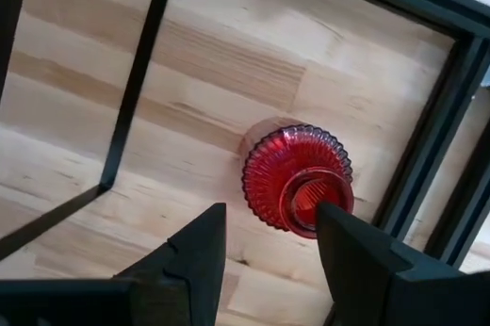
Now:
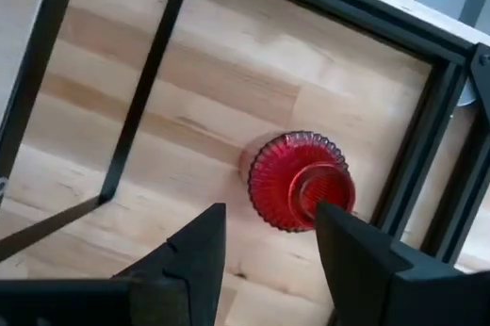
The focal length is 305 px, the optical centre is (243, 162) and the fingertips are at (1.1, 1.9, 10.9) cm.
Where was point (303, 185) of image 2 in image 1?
[298, 191]
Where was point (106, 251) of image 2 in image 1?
[111, 239]
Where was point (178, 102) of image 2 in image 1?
[174, 86]
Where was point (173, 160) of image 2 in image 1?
[171, 147]
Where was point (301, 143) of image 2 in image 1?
[298, 140]
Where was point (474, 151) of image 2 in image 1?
out of view
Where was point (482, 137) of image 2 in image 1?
out of view
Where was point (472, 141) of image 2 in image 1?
out of view
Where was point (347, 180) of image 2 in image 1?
[344, 185]
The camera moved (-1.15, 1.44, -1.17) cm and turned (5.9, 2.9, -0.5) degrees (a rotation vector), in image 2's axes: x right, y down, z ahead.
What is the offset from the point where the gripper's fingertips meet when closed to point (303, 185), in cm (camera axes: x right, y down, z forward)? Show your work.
In image 1: (298, 191)
Lens distortion: small
Corrected for the turn = (298, 191) rotated by (-5.9, -2.9, 0.5) degrees = (283, 223)
Parallax in y = 223 - 185 = 38 px
Pixels from centre = 223 - 162 = 61 px
Depth = (focal length × move down - pixels from centre × move ahead) / parallax = (305 × 1.44 - 61 × (-1.17)) / 38 = (439.2 - (-71.37)) / 38 = 510.57 / 38 = 13.4 cm
Right of the camera = (x - centre x) × depth / focal length = (303 - 243) × 13.4 / 305 = 2.6 cm
Down from the camera = (y - centre y) × depth / focal length = (185 - 162) × 13.4 / 305 = 1.0 cm
From the fingertips = (right, down, depth) - fingertips = (2.6, 1.0, 13.4) - (1.1, 1.9, 10.9) = (1.5, -0.9, 2.5) cm
Between the fingers? no
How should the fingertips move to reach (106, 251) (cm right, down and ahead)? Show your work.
In image 1: (111, 239)
Lens distortion: small
Corrected for the turn = (111, 239) rotated by (-5.9, -2.9, 0.5) degrees = (87, 274)
Parallax in y = 274 - 251 = 23 px
Pixels from centre = 274 - 162 = 112 px
Depth = (focal length × move down - pixels from centre × move ahead) / parallax = (305 × 1.44 - 112 × (-1.17)) / 23 = (439.2 - (-131.04)) / 23 = 570.24 / 23 = 24.8 cm
Right of the camera = (x - centre x) × depth / focal length = (106 - 243) × 24.8 / 305 = -11.1 cm
Down from the camera = (y - centre y) × depth / focal length = (251 - 162) × 24.8 / 305 = 7.2 cm
From the fingertips = (right, down, depth) - fingertips = (-11.1, 7.2, 24.8) - (1.1, 1.9, 10.9) = (-12.2, 5.3, 13.9) cm
Between the fingers? no
